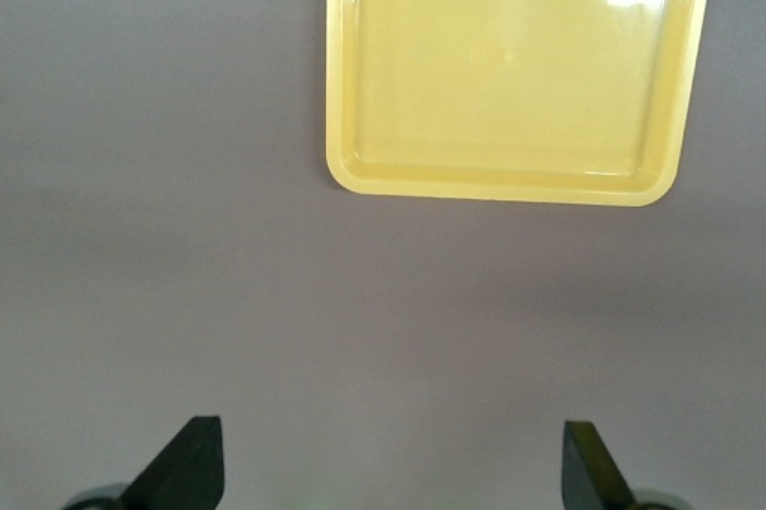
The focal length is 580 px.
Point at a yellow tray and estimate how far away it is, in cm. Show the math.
Location: (516, 48)
Endpoints: (326, 35), (694, 60)
Size in the image = √((694 - 326)² + (60 - 35)²) = 369 px
Physical size ≈ 33.4 cm
Depth = focal length × physical size / size in the image = 580 × 33.4 / 369 = 52.5 cm
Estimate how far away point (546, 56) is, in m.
0.55
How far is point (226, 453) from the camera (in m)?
0.66
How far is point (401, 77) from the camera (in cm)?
54.5
